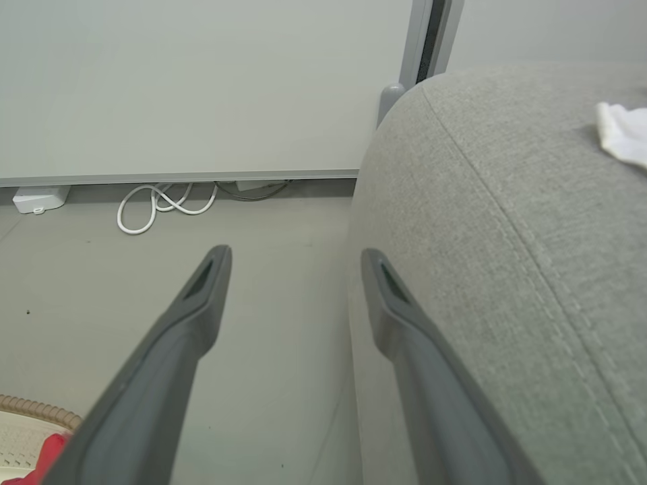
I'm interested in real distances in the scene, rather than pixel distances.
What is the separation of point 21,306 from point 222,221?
13.99 inches

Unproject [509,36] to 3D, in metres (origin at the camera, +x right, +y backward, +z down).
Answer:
(0.286, -0.515, -0.318)

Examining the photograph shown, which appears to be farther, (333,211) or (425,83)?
(333,211)

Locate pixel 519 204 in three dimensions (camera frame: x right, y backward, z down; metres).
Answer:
(0.085, -0.149, -0.017)

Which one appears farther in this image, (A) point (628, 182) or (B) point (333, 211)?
(B) point (333, 211)

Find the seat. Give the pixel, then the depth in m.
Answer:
[544,269], 0.125 m

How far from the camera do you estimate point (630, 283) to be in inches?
4.27

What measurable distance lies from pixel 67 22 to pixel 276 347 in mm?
562

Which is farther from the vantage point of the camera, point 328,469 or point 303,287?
point 303,287

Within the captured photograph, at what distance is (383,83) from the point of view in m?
0.547

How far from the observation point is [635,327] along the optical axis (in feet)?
0.329

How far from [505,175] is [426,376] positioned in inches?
5.19

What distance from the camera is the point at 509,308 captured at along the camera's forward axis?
126 mm

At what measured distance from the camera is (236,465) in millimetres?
354

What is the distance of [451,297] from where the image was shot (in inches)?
5.94

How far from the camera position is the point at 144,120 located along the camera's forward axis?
0.546 meters

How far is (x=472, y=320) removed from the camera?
13.6 cm

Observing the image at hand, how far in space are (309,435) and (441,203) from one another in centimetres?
32.9
